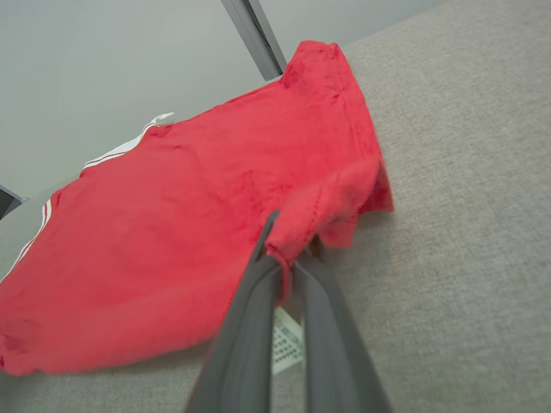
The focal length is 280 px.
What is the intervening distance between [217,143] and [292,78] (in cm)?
10.3

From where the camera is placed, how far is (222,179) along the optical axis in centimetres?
22.8

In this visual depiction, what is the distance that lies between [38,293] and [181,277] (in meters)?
0.18

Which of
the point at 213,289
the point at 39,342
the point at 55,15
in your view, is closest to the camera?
the point at 213,289

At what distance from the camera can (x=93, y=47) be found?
60.1 cm

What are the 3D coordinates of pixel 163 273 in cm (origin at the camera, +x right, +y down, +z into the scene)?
(-7.8, 4.7, 19.9)

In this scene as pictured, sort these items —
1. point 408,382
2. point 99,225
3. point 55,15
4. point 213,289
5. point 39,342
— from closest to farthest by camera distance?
point 408,382 < point 213,289 < point 39,342 < point 99,225 < point 55,15

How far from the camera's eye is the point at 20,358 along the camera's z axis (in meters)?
0.21

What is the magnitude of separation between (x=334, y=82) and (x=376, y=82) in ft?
0.12

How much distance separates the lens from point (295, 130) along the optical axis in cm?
23.3

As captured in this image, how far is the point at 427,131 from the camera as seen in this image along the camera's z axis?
0.17m

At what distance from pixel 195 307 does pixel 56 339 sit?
13.4 cm

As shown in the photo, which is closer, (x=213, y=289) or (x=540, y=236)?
(x=540, y=236)

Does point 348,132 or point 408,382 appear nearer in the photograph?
point 408,382

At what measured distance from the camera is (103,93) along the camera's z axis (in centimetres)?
68.0

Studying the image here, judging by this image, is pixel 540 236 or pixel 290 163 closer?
pixel 540 236

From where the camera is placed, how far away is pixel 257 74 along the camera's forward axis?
24.81 inches

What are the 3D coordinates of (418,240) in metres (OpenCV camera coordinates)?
(0.073, 0.017, 0.138)

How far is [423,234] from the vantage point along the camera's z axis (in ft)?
0.45

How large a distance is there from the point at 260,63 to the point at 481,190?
0.58 m

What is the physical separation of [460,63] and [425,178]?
0.12 m

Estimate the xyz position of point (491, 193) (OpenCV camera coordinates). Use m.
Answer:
(0.110, -0.007, 0.135)

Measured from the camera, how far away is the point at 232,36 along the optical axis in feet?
1.88
